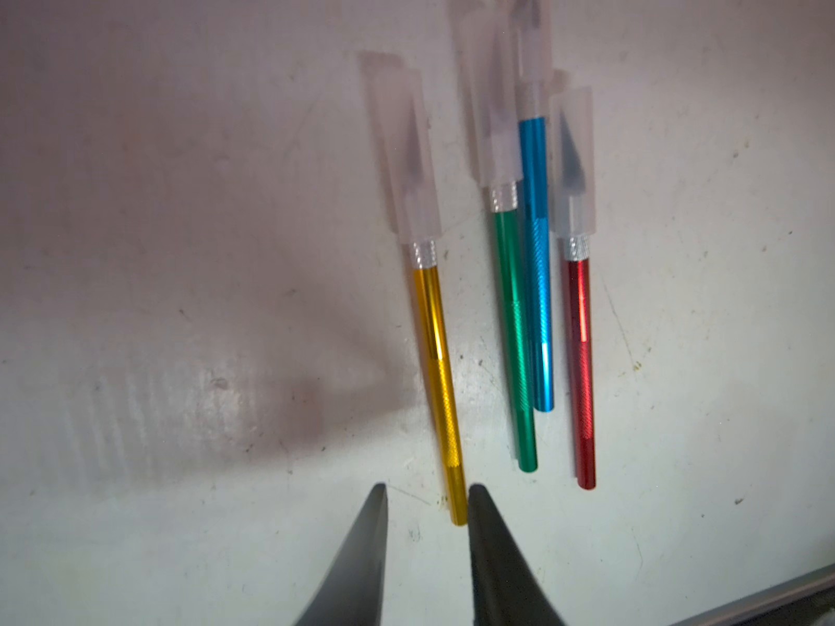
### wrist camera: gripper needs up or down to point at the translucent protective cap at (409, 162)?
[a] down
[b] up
b

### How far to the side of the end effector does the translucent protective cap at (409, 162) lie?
Left by 5 mm.

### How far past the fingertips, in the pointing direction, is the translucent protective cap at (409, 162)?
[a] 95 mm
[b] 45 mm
b

